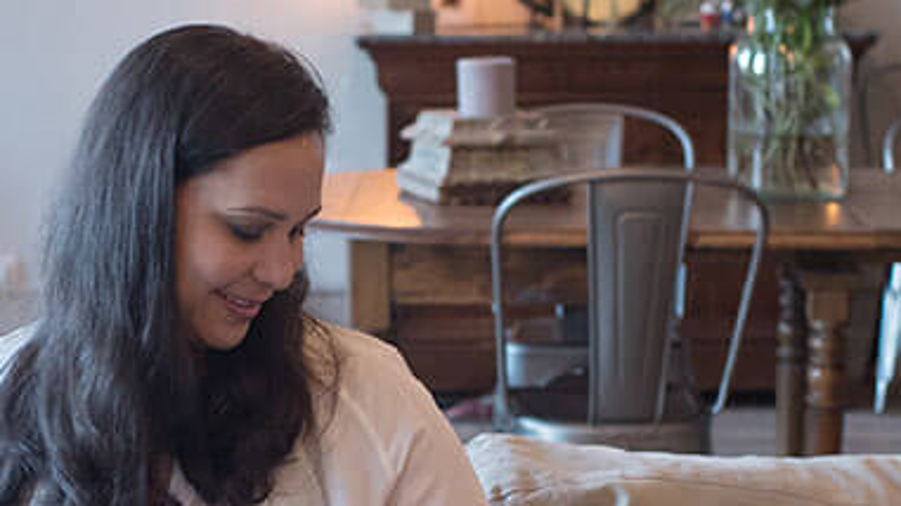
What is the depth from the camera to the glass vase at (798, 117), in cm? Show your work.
Edge pixels: (792, 16), (788, 199)
True span parallel to the image plane ≈ 33.6 cm
Span in pixels = sqrt((792 - 788)^2 + (199 - 16)^2) = 183 px
Focal length ≈ 2120 px
Distance from the camera = focal length * true span / span in pixels = 2120 * 33.6 / 183 = 389.2 cm
